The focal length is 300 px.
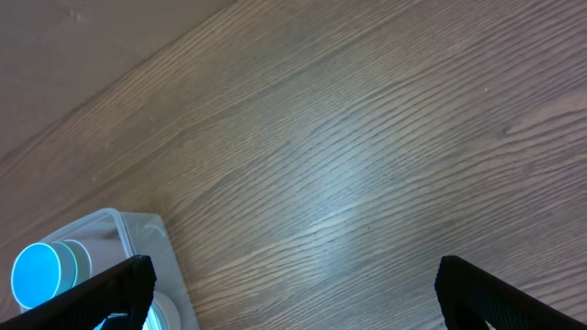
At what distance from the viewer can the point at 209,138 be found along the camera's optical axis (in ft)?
1.523

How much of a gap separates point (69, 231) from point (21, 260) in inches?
2.21

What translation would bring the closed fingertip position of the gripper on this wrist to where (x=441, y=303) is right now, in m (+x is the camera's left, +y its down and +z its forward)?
(-0.048, 0.009, -0.002)

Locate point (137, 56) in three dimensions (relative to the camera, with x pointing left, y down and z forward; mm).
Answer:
(260, -182, 499)

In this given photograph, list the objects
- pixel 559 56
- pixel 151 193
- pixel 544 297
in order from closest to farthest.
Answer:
pixel 544 297 → pixel 559 56 → pixel 151 193

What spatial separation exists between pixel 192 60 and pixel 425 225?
0.430 m

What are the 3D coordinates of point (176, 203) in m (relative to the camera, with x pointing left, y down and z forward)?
(0.179, 0.063, 0.466)

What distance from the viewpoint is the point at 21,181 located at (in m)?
0.559

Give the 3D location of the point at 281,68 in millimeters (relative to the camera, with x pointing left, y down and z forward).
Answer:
(15, -143, 446)

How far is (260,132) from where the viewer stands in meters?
0.443

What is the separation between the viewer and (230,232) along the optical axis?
43.7cm

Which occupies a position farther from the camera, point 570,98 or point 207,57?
point 207,57

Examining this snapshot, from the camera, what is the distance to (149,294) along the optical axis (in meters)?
0.094

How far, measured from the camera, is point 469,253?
1.160 ft

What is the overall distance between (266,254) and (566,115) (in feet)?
1.335

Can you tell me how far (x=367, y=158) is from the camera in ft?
1.306

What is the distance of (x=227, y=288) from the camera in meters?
0.428

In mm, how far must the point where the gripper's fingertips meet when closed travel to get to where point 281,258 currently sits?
333

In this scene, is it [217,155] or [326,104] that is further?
[217,155]

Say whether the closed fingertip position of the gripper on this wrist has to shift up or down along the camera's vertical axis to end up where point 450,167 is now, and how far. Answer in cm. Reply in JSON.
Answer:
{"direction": "up", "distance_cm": 3.0}

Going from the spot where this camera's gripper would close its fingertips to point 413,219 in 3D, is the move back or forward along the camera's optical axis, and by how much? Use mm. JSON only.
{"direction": "forward", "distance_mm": 280}

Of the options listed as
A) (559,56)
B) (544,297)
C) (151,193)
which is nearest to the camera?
(544,297)

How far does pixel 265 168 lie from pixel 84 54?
0.330 m

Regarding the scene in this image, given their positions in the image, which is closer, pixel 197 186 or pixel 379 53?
pixel 379 53

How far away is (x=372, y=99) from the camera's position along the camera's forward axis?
0.405 metres

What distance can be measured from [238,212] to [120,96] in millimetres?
304

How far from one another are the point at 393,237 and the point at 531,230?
0.152 m
